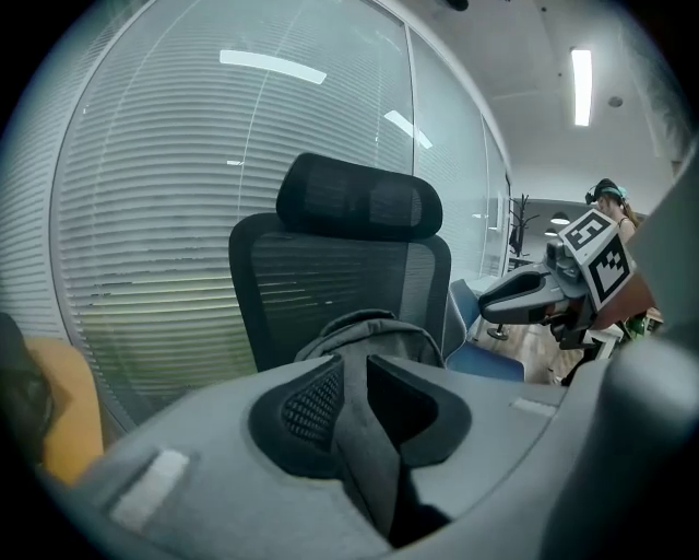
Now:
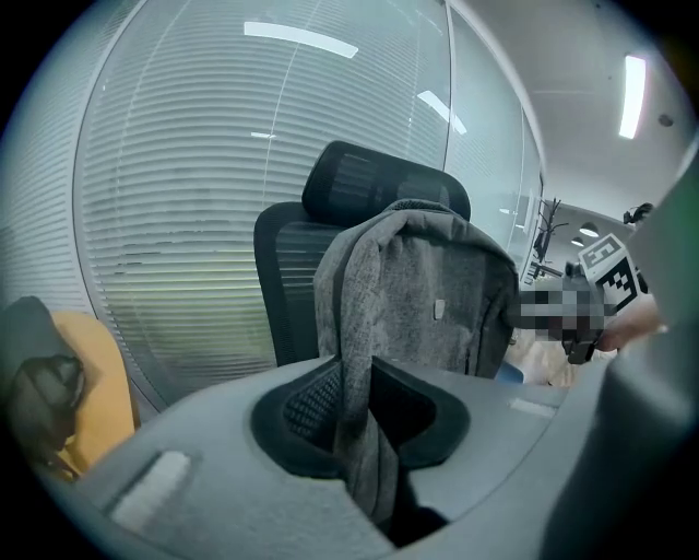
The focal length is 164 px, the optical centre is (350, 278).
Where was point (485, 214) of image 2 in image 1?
[458, 220]
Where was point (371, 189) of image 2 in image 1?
[345, 201]
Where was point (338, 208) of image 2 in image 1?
[313, 216]
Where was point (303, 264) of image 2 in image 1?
[280, 277]
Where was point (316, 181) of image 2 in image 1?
[289, 190]
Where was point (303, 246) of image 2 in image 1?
[279, 259]
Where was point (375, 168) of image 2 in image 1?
[346, 179]
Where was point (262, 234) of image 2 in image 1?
[237, 245]
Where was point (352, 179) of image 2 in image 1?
[324, 189]
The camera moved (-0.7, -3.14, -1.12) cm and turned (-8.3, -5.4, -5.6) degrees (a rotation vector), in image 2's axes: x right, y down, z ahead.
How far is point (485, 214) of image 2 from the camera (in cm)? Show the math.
In image 1: (458, 220)
Lens distortion: too large to triangulate
Depth: about 69.8 cm
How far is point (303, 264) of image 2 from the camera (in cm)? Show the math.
In image 1: (280, 277)
Lens distortion: small
Without the rotation = (280, 277) rotated by (8.3, 5.4, 5.6) degrees = (298, 248)
Parallax in y = 248 - 264 = -16 px
Pixels from centre = 248 - 278 = -30 px
Depth = (focal length * move down - pixels from centre * move ahead) / parallax = (164 * (-3.14) - (-30) * (-1.12)) / (-16) = (-514.96 - 33.6) / (-16) = -548.56 / (-16) = 34.3 cm
